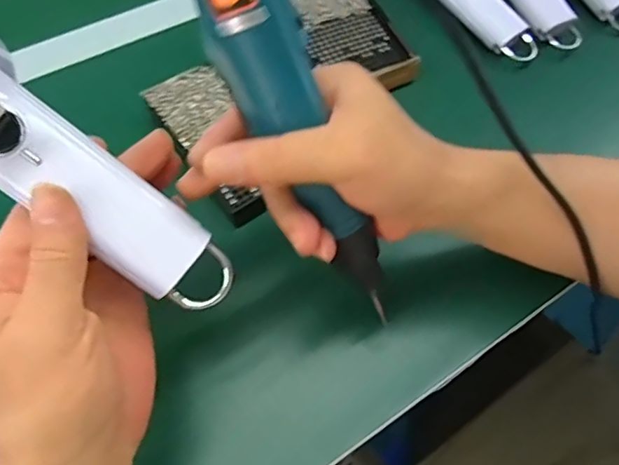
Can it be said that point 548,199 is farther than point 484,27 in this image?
No

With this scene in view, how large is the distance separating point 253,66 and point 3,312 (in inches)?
5.81

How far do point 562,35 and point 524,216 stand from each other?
30.4 cm

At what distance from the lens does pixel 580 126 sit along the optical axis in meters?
0.623

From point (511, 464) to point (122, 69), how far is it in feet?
1.665

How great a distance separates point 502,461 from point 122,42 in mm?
516

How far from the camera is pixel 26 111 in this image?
0.231 metres

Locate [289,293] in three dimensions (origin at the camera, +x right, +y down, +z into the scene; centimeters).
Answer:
(-1.4, 4.6, 39.9)

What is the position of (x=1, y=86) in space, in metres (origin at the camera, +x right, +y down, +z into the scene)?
(-0.134, -0.064, 0.234)

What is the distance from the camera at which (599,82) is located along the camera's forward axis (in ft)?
1.846

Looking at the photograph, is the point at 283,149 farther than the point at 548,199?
No

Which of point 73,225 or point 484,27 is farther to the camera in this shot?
point 484,27

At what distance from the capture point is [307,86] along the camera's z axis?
248 mm

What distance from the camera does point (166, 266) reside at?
25.2 cm

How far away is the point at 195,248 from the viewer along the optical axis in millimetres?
254

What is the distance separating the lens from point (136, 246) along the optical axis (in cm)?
24.7

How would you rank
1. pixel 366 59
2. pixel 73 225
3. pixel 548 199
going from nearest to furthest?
1. pixel 73 225
2. pixel 548 199
3. pixel 366 59

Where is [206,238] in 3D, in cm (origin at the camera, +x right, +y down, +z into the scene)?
(-5.0, 0.2, 25.8)

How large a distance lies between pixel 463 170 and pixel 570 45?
31.7 centimetres

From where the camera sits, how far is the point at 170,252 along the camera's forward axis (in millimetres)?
252

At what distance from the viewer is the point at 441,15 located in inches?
20.10

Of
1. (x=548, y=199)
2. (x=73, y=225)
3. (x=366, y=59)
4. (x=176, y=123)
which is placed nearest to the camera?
(x=73, y=225)

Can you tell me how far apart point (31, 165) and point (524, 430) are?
1.629 feet
